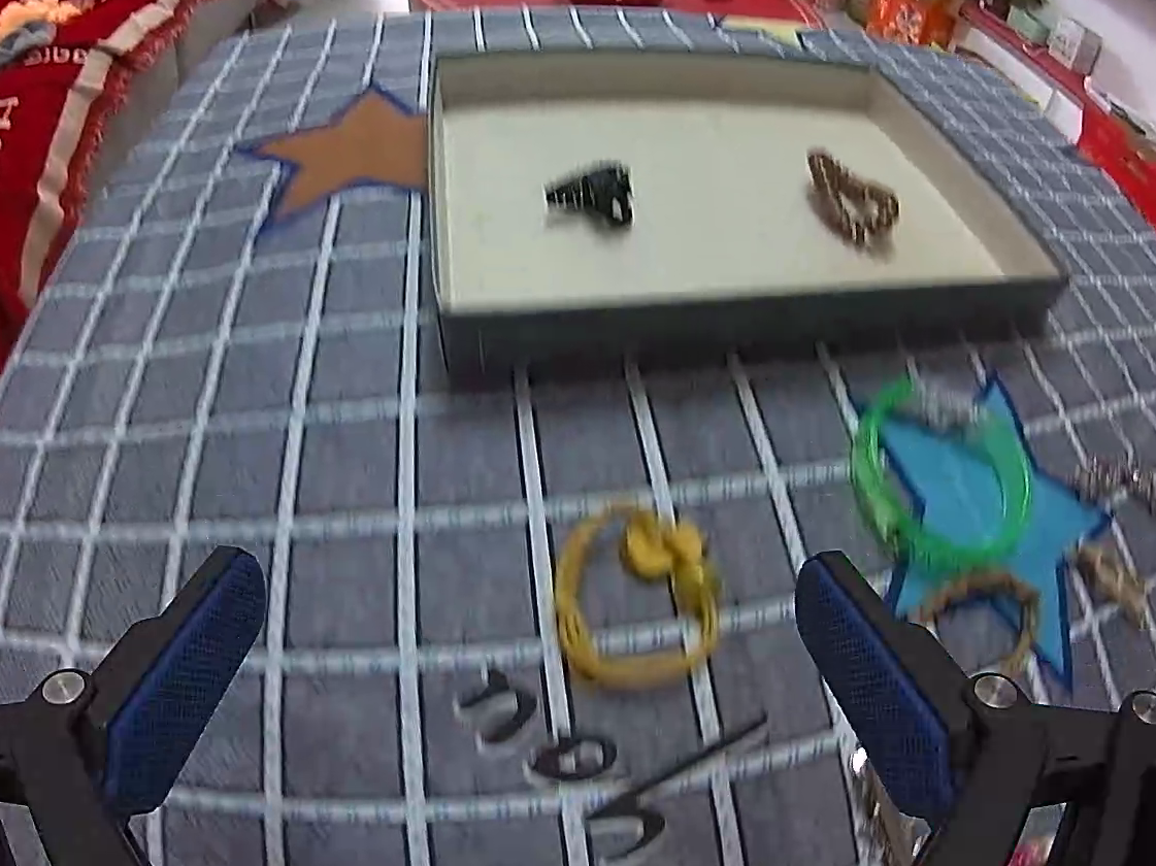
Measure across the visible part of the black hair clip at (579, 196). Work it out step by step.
Actual size ~ 3.8 cm
Edge pixels: (545, 196), (632, 196)
Apparent size = 632 - 545 = 87 px
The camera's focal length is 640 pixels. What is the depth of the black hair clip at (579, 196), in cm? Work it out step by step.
Depth = focal length * actual size / apparent size = 640 * 3.8 / 87 = 28.0 cm
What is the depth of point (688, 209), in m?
0.283
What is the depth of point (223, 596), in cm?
8.8
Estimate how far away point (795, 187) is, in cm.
29.9
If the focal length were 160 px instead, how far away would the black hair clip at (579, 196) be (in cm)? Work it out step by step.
Depth = focal length * actual size / apparent size = 160 * 3.8 / 87 = 7.0 cm
